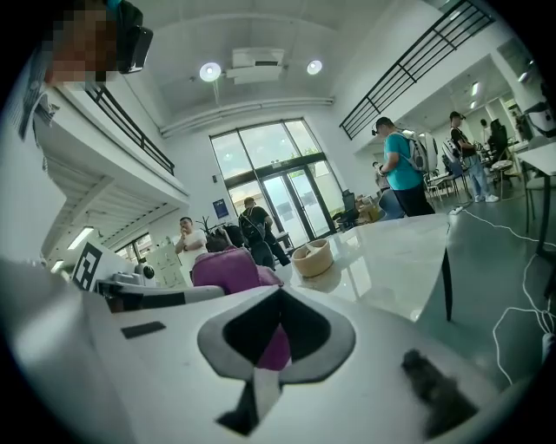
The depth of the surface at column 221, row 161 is 3.4 metres.
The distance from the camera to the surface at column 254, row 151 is 3.7 metres.
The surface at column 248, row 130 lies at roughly 3.7 metres from the camera.
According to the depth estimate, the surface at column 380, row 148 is 4.3 metres from the camera.
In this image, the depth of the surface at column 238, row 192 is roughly 3.4 metres.
